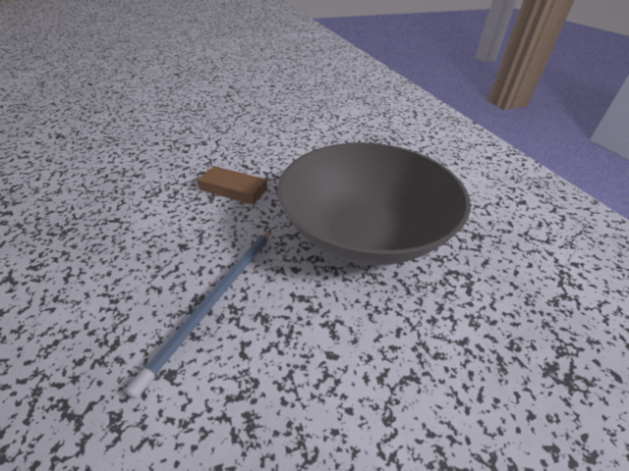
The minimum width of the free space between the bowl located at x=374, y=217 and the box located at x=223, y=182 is 0.043 meters.
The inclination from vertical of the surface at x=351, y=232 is 90°.
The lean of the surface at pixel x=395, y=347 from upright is 90°.
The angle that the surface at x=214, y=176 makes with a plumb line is 90°.
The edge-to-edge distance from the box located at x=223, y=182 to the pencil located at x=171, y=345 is 0.043 meters.
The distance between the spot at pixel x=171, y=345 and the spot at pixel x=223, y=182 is 0.163 meters.
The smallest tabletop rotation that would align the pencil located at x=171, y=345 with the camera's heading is 25°.
